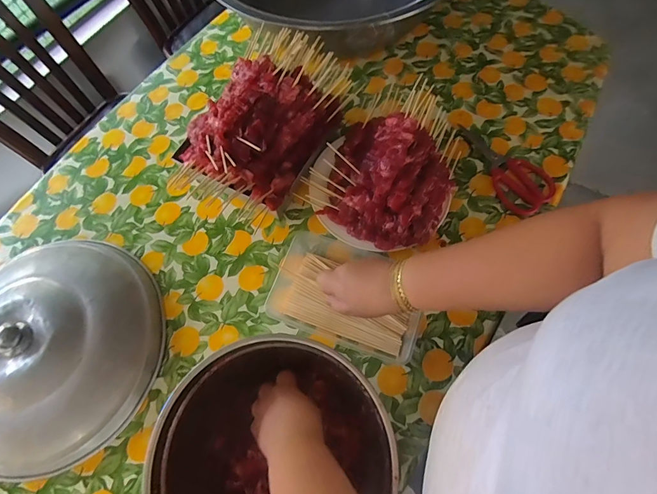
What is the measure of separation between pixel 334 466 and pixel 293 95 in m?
0.536

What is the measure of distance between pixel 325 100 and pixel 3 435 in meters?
0.705

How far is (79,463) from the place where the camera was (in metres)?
0.551

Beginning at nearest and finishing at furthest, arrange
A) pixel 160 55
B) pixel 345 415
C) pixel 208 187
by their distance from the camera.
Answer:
pixel 345 415, pixel 208 187, pixel 160 55

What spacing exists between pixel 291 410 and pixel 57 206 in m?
0.622

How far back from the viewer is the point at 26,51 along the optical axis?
3.315 feet

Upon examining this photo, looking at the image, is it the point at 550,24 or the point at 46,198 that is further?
the point at 550,24

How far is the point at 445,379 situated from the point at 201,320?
404 mm

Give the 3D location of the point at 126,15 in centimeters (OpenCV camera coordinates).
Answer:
(-70.7, -80.7, 129.0)

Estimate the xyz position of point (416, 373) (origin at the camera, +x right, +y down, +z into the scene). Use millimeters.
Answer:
(135, 195, 581)

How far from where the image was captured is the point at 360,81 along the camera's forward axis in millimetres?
808

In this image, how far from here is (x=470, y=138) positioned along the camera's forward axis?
2.352ft

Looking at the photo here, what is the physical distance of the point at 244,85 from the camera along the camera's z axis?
0.621m

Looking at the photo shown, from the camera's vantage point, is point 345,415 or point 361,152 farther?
point 361,152

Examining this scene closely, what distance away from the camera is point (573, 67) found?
80.6 cm

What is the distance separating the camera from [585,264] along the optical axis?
35.2 cm

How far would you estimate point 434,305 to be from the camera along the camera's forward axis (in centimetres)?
43.0

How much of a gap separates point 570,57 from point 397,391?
2.621 feet

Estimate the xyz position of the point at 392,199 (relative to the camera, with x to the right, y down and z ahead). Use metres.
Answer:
(0.102, -0.076, 0.597)

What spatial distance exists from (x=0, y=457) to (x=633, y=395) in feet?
2.432

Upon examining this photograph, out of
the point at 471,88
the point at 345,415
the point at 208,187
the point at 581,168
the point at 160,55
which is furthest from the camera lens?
the point at 581,168

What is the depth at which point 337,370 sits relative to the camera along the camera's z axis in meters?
0.506
